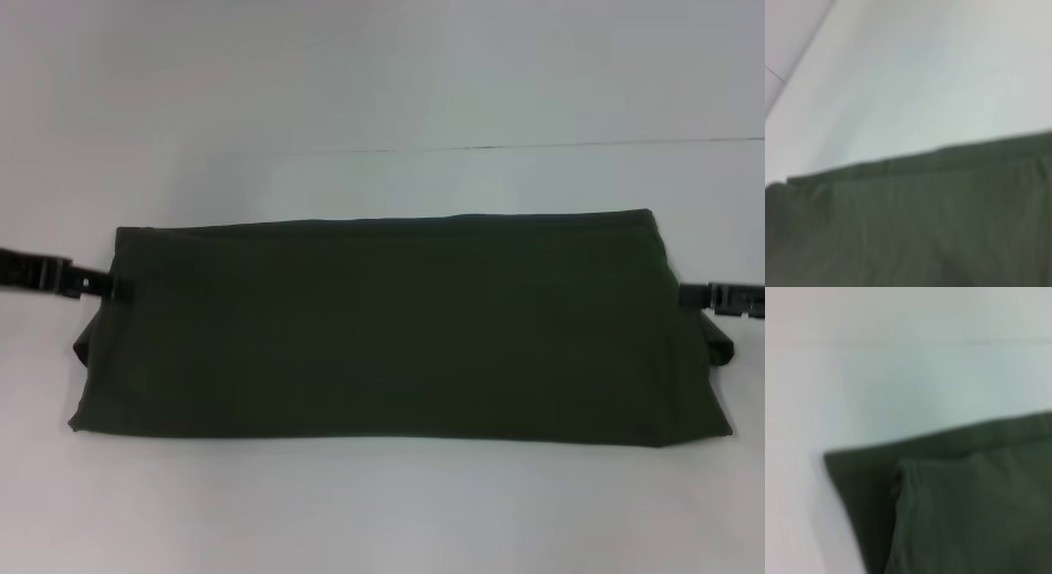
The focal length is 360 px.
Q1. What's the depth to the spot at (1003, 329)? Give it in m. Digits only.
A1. 0.466

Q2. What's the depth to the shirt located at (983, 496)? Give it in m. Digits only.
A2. 0.314

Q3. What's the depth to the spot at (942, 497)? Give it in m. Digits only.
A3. 0.301

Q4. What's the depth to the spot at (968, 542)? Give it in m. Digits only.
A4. 0.288

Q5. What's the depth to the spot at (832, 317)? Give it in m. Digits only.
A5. 0.367

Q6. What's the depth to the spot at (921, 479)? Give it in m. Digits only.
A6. 0.300

